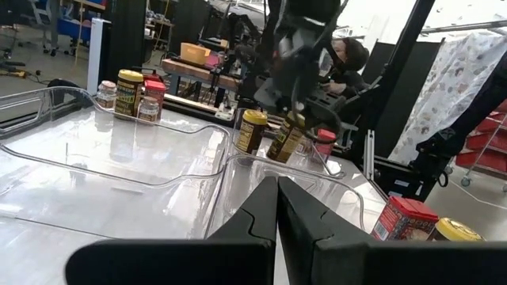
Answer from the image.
fingertip advance needed to reach the yellow lid at (256, 117):
15.2 in.
remaining fingertip advance to the red-lidded boxy spice container at (407, 220):
8.6 in.
L/R of the red-lidded boxy spice container at (407, 220) w.r.t. gripper:
Right.
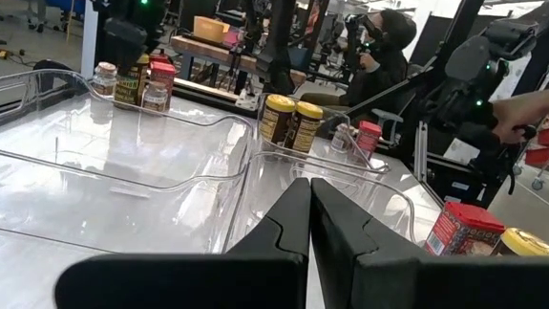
fingertip advance needed to reach the red-lidded boxy spice container at (467, 231):
8.6 in.
remaining fingertip advance to the yellow lid at (283, 103):
16.0 in.
L/R of the red-lidded boxy spice container at (467, 231) w.r.t. gripper:
Right.
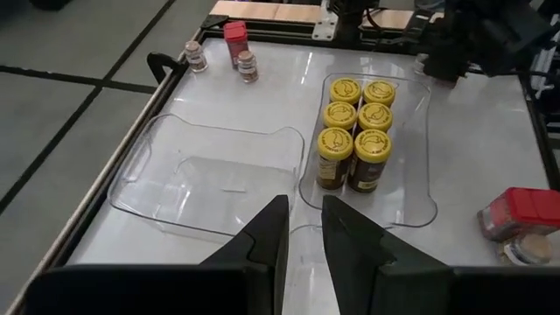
fingertip advance needed to reach the red-lidded boxy spice container at (521, 213):
8.3 in.
remaining fingertip advance to the yellow-lidded round jar at (335, 143):
11.0 in.
L/R of the yellow-lidded round jar at (335, 143) w.r.t. gripper:
Right.
